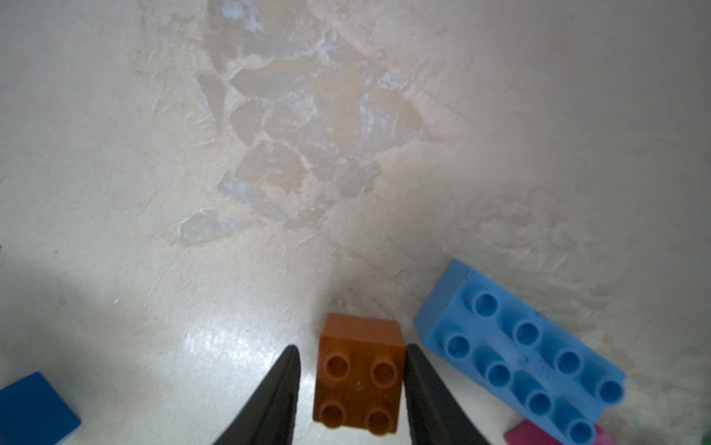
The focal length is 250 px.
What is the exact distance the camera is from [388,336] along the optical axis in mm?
95

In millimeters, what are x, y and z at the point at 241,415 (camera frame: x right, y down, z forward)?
(-28, 47, 64)

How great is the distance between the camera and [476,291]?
3.34 inches

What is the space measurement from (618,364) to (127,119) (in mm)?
236

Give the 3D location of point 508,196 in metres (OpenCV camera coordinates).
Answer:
(0.066, -0.009, 0.105)

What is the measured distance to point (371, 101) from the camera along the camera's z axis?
10.7 cm

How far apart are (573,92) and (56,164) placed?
0.751 ft

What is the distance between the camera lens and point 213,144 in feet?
0.36

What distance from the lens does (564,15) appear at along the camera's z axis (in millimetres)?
102

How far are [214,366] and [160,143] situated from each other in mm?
98

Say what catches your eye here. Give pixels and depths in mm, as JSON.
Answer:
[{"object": "brown brick", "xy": [359, 377], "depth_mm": 88}, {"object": "light blue brick", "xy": [519, 358], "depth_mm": 87}]

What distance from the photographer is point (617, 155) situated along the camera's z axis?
0.336ft

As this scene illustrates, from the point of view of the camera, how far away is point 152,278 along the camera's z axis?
0.376 ft

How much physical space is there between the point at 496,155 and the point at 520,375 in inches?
3.07

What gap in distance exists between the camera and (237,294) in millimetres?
113
